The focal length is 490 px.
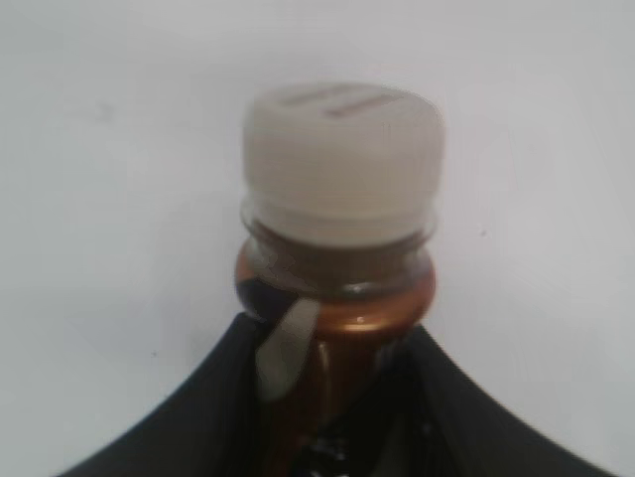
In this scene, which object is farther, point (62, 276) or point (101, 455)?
point (62, 276)

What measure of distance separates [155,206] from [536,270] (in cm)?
13.1

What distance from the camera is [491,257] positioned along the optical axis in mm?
169

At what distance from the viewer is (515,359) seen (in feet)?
0.59

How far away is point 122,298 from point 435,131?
0.12 m

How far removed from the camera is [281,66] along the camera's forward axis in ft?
0.47

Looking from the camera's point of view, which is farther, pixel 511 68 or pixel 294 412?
pixel 511 68

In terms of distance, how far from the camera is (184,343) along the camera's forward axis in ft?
0.55

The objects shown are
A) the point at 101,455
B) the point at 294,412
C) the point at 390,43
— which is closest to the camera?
the point at 101,455

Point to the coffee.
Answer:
[337, 259]

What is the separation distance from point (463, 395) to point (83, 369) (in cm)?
13.7

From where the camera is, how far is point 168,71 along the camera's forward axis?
0.14m

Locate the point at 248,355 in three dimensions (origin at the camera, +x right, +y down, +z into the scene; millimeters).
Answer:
(-14, 26, 98)

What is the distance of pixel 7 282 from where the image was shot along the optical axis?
15.8cm

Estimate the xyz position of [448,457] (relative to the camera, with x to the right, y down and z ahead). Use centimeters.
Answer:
(2.0, 3.5, 7.4)

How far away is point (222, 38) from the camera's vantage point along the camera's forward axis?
0.463 feet

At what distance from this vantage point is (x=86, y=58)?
0.14 meters

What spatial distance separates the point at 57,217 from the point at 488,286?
0.14 m
